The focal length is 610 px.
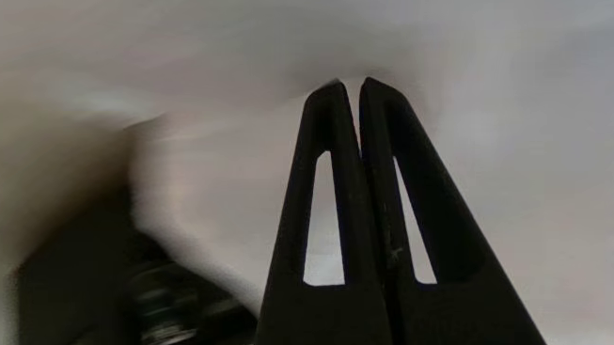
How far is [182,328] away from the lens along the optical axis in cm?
40.6

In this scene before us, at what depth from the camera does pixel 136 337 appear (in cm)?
40.4

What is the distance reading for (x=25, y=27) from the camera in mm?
443

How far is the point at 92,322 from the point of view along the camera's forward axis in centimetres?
43.0

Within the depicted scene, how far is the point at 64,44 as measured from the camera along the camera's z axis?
0.467 metres

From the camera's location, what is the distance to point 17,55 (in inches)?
18.10

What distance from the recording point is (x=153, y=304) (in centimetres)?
41.8

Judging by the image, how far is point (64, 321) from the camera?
0.462 m
